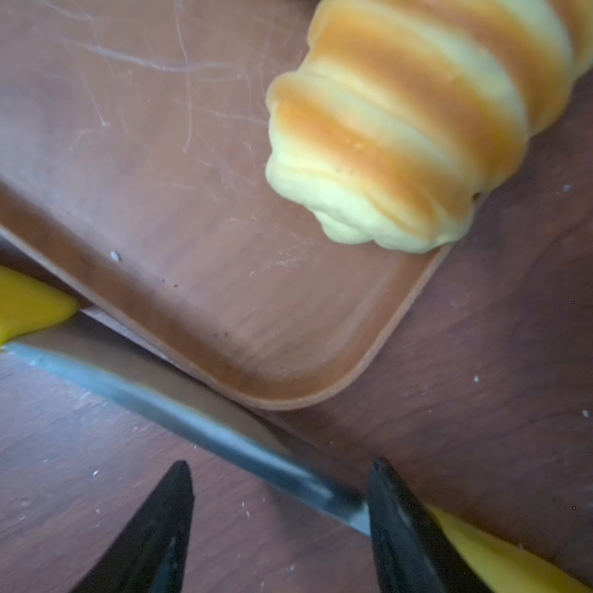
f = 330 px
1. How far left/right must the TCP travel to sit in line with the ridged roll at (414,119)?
right 2.9cm
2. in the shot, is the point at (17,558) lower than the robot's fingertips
yes
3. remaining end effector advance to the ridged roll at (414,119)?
2.2cm
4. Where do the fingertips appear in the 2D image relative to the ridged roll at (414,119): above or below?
below
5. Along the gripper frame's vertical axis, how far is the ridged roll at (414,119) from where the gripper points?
up 8.7cm
